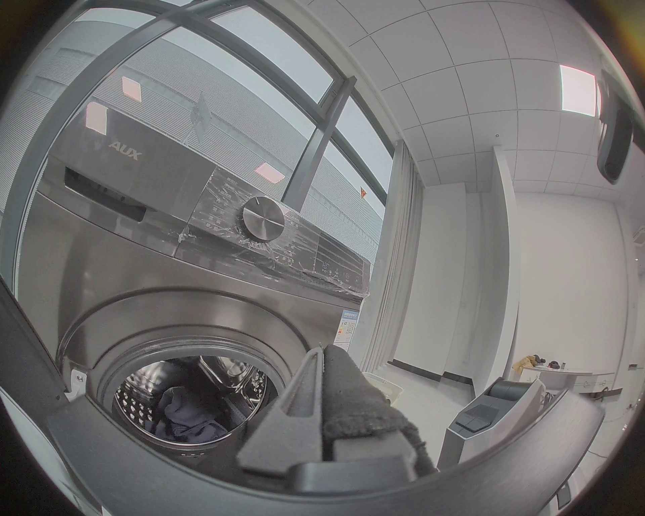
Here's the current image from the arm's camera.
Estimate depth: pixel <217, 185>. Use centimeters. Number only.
18.1
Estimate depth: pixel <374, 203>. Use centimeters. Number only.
192.9
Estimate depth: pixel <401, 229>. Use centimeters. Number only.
184.6
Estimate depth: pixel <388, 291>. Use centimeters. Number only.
167.7
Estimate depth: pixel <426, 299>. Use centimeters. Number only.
211.6
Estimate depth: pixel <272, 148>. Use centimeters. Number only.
102.2
